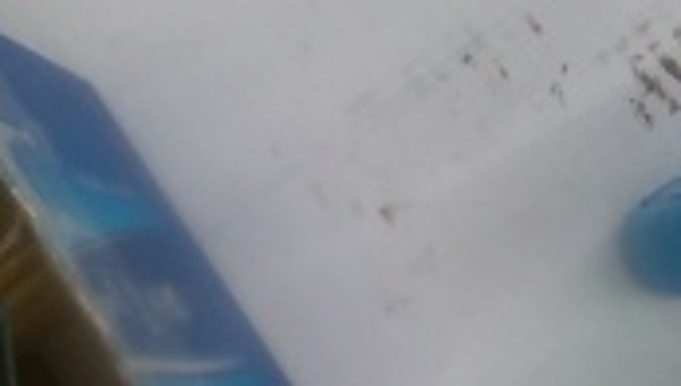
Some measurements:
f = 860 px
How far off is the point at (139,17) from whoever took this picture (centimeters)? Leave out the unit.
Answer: 40.3
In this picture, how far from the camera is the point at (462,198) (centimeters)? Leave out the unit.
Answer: 38.3
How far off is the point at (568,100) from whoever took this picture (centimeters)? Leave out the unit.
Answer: 38.3
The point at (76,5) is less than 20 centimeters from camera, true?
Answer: No.
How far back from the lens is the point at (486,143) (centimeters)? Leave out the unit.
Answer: 38.5
